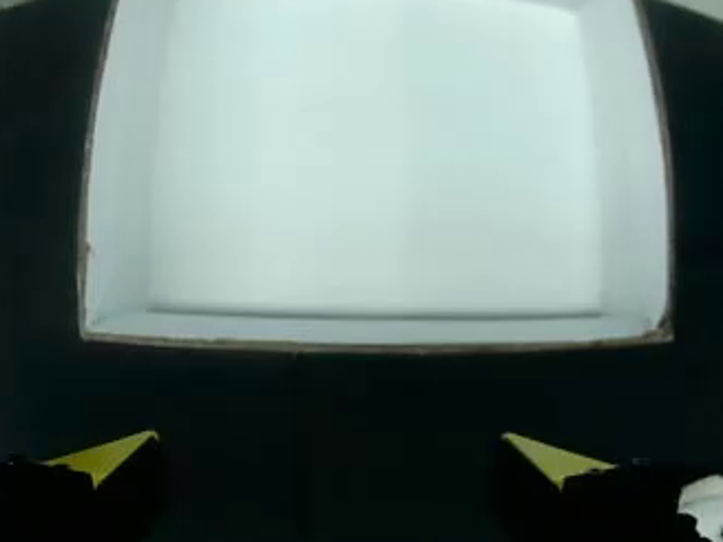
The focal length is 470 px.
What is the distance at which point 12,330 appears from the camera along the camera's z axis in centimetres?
33.1

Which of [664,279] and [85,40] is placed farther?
[85,40]

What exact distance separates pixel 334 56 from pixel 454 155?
124mm

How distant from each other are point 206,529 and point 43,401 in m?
0.18

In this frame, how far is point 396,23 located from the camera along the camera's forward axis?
0.35 m

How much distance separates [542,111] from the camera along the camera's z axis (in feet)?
1.17

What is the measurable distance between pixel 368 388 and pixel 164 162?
0.778ft

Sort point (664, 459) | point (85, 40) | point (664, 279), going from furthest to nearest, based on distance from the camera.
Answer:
point (664, 459)
point (85, 40)
point (664, 279)

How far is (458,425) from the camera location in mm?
354

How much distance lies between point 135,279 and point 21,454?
232 mm

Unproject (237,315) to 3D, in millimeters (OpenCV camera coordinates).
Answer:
(-93, 33, 341)

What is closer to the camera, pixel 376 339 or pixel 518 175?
pixel 376 339

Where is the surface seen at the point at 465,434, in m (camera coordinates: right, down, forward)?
(0.085, 0.131, 0.355)

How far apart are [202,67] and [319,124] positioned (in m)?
0.11

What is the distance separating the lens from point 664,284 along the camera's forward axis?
0.27 m

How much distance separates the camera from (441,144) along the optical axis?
0.35 m

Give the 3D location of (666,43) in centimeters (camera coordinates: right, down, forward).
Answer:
(32.3, -23.4, 36.9)

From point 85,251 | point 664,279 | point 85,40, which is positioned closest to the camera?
point 85,251

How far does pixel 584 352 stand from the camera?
0.36 metres

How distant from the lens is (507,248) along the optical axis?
1.161 ft

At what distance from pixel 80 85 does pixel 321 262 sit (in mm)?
268

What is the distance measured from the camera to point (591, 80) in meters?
0.35

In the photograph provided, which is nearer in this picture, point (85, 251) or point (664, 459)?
point (85, 251)
